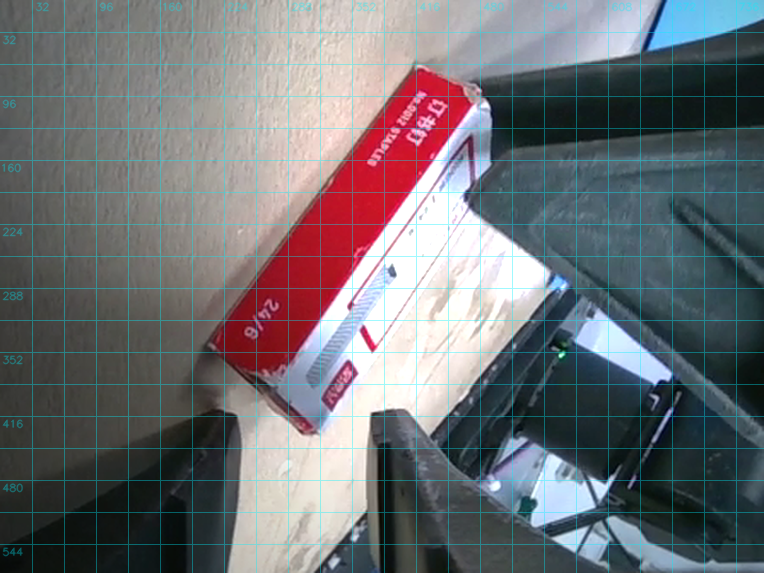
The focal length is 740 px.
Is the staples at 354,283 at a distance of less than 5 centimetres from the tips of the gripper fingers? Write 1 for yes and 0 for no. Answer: 1
